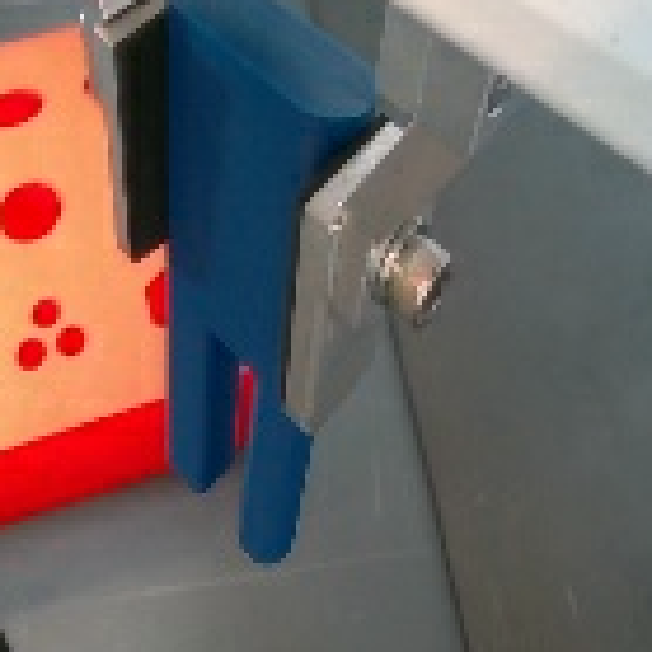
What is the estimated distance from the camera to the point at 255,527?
0.175m

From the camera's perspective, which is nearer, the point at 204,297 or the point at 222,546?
the point at 204,297

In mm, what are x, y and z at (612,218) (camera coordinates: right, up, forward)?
(127, 35, 361)

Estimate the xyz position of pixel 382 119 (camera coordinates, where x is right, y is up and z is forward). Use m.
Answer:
(0.008, 0.023, 0.114)

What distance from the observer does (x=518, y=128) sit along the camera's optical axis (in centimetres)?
41.3

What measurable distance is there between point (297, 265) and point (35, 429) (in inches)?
9.46

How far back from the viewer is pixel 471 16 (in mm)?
79

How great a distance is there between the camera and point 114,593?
0.338 meters

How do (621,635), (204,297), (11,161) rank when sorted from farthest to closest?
(11,161)
(621,635)
(204,297)

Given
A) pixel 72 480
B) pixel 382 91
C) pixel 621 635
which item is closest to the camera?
pixel 382 91

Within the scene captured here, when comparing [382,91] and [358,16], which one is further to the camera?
[358,16]

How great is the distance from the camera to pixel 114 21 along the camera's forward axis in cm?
12.2

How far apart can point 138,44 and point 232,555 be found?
26.3cm

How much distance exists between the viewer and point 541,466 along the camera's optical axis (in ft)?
1.135

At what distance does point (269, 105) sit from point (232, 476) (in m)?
0.278

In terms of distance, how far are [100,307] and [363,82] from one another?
0.887 ft

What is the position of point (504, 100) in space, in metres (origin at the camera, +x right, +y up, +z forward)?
(0.022, 0.021, 0.102)

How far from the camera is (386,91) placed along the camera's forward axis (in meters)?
0.110

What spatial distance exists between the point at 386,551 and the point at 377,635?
0.113ft

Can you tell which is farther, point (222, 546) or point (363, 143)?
point (222, 546)

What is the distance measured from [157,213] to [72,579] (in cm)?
24.2

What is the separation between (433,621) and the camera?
354mm

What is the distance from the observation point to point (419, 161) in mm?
108
